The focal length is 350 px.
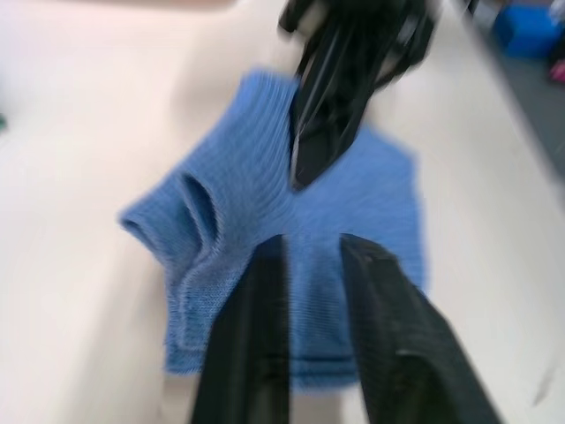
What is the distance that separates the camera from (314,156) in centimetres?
13.3

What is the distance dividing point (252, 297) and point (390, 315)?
0.027m

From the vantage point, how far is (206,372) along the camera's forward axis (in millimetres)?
60

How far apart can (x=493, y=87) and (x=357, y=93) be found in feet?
0.568

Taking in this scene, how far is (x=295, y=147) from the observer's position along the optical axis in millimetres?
129

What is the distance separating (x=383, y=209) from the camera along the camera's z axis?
0.487ft

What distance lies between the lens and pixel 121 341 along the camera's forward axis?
125mm

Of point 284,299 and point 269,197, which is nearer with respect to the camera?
point 284,299

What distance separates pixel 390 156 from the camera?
168 millimetres

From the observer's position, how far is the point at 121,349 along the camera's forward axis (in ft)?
0.404

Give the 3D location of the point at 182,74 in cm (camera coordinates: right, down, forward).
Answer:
(-6.6, -9.0, 22.8)

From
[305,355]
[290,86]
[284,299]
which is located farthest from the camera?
[290,86]

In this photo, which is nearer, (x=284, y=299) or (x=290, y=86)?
(x=284, y=299)

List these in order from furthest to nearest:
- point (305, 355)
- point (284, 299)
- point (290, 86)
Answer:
point (290, 86) > point (305, 355) > point (284, 299)

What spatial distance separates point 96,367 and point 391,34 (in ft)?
0.547

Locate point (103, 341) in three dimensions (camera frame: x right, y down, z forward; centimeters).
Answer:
(-6.5, 4.7, 12.4)

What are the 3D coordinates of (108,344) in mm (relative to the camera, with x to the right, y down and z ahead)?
(-63, 47, 124)

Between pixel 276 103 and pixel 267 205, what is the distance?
38mm

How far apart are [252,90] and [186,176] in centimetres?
4.8

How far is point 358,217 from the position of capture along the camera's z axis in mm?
142

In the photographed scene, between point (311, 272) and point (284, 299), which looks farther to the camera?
point (311, 272)

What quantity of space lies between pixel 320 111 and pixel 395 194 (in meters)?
0.054

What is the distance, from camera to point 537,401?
0.125 meters
